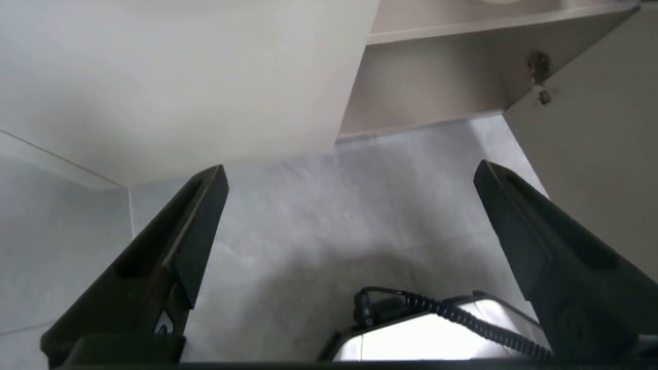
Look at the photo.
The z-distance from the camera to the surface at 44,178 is 0.450 m.
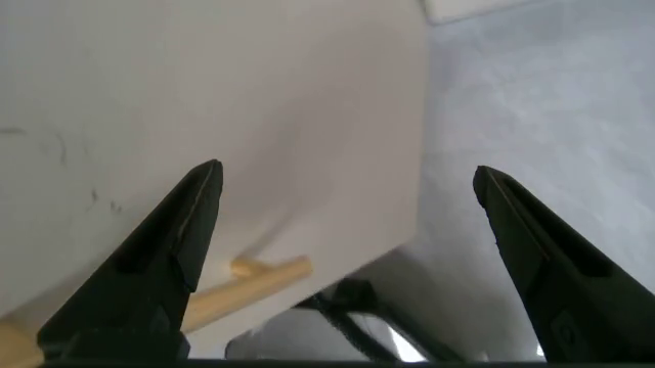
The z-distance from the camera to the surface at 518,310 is 0.619 m.
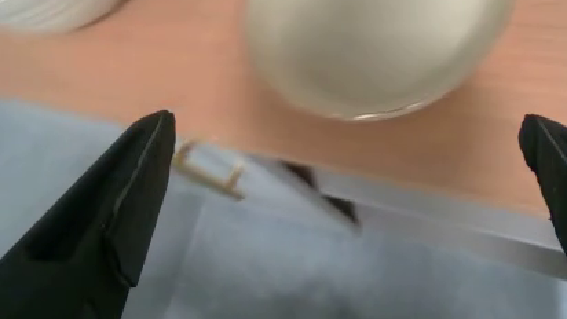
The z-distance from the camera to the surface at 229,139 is 0.250 m.
